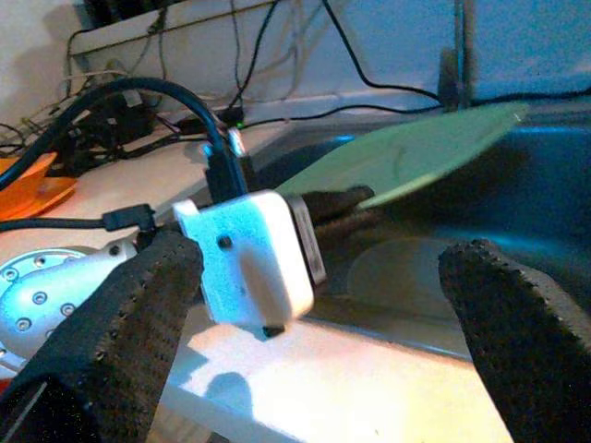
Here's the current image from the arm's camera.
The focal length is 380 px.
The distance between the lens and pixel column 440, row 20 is 52 cm.
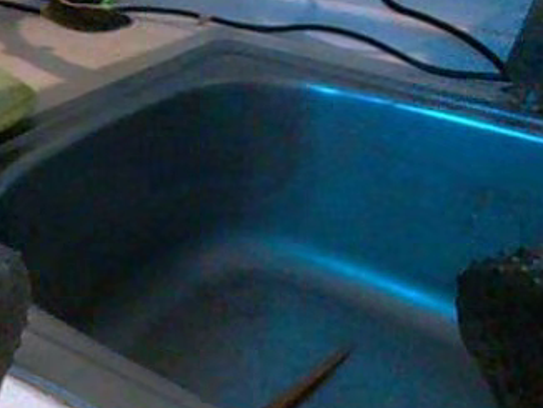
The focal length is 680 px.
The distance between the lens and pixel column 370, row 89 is 54 cm.
